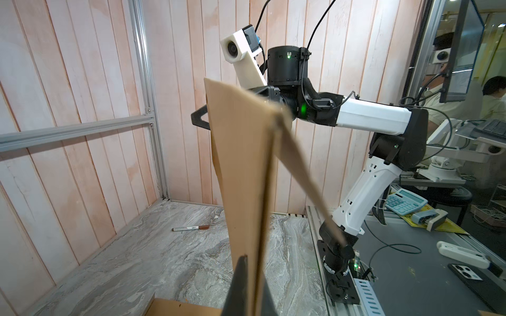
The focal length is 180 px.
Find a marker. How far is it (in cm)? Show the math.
Position in the image: (191, 228)
Opposite edges: (171, 229), (209, 226)
Span in pixels = sqrt((209 - 171)^2 + (229 - 226)^2) = 38 px
True span: about 14.4 cm
Distance = focal length * true span / span in pixels = 180 * 14.4 / 38 = 68.2 cm
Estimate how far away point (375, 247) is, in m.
0.61
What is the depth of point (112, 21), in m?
0.62
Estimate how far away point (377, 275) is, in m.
0.51
